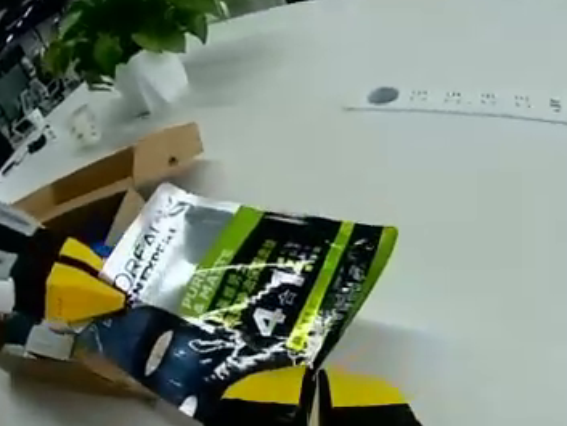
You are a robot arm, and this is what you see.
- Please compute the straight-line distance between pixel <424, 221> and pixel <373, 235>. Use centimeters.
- About 11.6 cm.
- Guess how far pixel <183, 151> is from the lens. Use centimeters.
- About 35.2 cm.
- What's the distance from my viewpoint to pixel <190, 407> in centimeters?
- About 12.7 cm.
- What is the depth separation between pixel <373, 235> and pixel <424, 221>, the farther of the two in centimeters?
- About 9.4 cm.
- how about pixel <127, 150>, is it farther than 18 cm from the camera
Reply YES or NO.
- YES.
